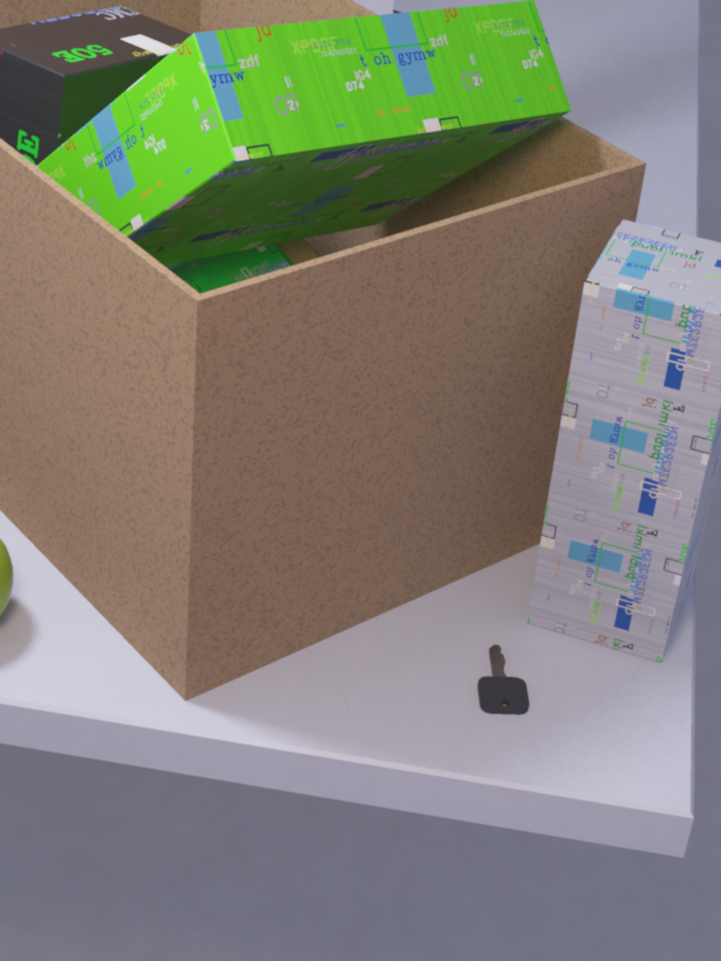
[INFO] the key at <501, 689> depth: 896 mm
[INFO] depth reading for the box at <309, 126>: 796 mm
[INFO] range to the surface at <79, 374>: 857 mm
